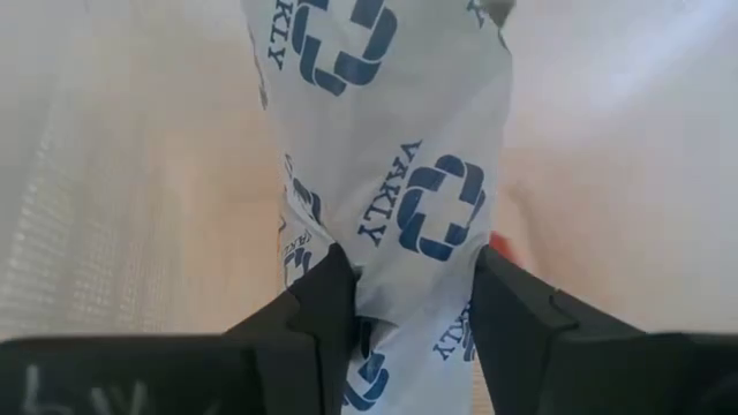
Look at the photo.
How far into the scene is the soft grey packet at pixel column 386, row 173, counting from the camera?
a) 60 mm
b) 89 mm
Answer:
b)
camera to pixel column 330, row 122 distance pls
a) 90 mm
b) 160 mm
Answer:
a)
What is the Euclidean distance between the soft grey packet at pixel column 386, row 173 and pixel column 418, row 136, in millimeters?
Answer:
11 mm
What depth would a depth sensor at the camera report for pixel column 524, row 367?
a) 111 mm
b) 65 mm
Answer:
b)
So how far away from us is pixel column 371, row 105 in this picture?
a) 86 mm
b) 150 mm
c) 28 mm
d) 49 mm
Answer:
a)
